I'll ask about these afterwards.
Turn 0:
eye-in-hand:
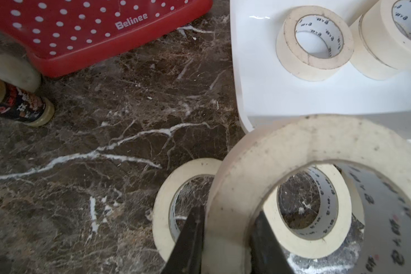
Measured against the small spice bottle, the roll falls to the right in the image.
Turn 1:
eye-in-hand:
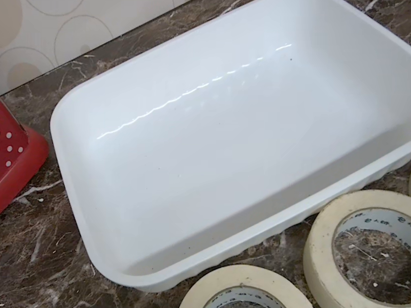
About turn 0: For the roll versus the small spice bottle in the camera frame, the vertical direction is up.
